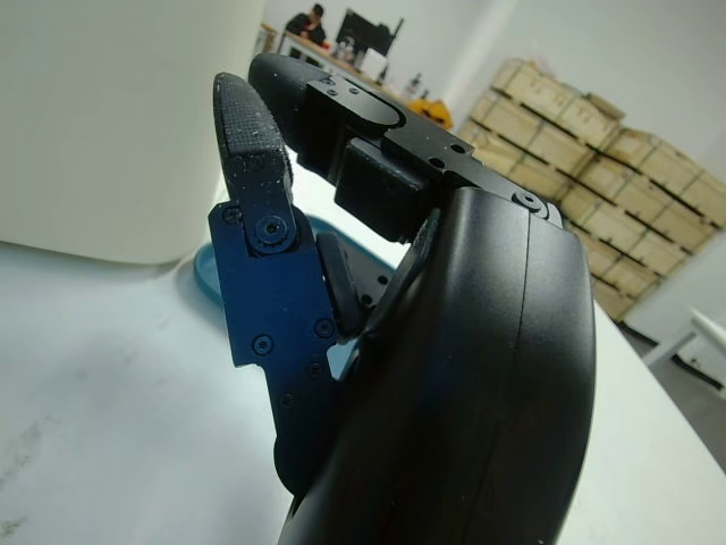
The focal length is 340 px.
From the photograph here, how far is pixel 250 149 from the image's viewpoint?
76 millimetres

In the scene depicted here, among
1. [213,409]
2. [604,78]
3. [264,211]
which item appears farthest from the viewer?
[604,78]

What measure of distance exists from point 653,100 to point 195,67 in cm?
342.5

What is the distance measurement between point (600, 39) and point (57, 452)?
11.199 ft

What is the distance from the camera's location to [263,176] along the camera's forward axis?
0.076m

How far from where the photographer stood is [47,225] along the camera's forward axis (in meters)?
0.173

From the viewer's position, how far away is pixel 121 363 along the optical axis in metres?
0.165

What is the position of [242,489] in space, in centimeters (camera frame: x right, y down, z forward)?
(-4.8, 9.9, 15.0)

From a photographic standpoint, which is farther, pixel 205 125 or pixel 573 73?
pixel 573 73

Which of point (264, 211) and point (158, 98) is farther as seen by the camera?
point (158, 98)

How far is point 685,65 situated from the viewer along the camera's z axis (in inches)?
90.42

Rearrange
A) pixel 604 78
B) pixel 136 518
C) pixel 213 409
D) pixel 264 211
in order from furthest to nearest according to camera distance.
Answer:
1. pixel 604 78
2. pixel 213 409
3. pixel 136 518
4. pixel 264 211

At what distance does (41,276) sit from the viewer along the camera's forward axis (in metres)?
0.176

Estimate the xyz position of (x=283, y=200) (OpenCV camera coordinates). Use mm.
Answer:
(-15, -15, 77)

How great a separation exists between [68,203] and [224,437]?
140 millimetres

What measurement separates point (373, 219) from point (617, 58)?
3.342 meters

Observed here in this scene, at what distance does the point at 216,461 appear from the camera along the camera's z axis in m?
0.154

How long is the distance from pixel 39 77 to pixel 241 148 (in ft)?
0.419

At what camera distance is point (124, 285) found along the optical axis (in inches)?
7.74

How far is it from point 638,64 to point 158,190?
3.392 metres

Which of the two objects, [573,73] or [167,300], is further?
[573,73]

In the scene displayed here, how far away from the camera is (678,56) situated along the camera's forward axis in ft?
7.511

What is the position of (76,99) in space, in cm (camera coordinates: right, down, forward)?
(-11.8, -7.2, 14.4)
